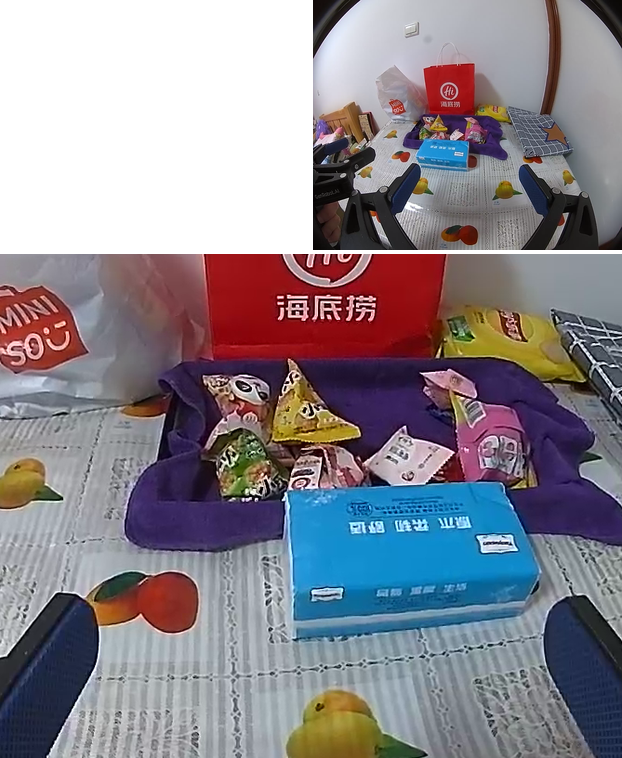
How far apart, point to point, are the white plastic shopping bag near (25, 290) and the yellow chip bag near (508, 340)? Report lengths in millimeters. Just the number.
497

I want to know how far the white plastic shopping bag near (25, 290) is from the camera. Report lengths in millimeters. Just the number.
420

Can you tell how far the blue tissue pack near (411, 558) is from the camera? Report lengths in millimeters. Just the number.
337

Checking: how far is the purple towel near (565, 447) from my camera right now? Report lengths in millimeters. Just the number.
464

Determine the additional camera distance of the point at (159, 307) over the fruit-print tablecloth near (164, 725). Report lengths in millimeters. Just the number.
203

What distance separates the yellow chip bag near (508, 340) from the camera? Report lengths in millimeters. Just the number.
589

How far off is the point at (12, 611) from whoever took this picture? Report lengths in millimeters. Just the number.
363

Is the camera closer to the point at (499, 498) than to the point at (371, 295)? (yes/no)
Yes

